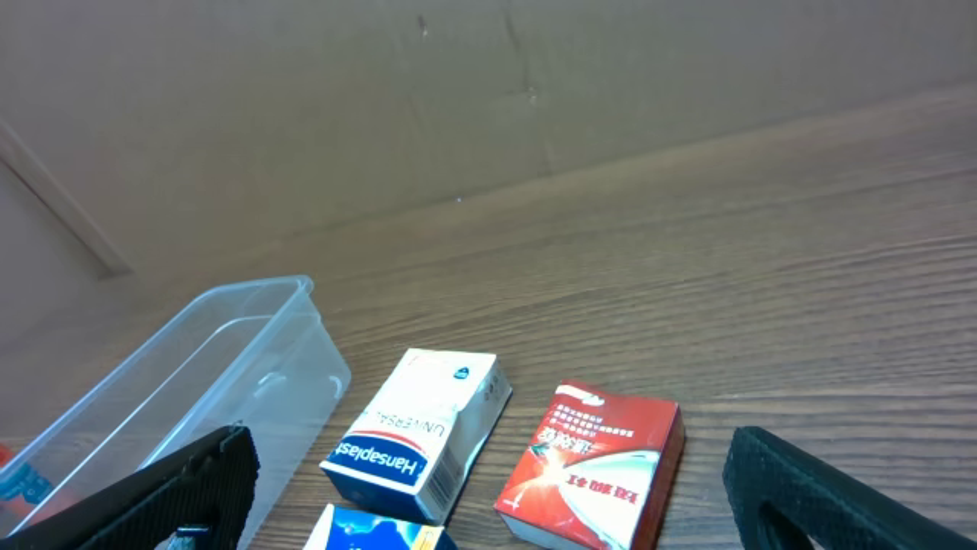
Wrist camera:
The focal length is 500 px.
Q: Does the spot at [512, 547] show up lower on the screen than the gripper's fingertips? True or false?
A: True.
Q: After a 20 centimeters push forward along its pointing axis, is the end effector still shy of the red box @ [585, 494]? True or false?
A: false
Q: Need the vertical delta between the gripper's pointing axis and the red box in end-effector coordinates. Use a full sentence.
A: Aligning the fingers with the red box, as seen in the wrist camera, takes a vertical move of 12.3 centimeters down.
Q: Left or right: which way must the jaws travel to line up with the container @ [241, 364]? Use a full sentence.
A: With respect to the fingers, the container @ [241, 364] is located on the left.
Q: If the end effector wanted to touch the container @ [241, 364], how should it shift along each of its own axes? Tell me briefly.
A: Shift 15.3 centimeters left, 10.9 centimeters down and 18.4 centimeters forward.
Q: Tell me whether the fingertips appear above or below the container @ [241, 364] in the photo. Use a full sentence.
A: In the photo, the fingertips are below the container @ [241, 364].
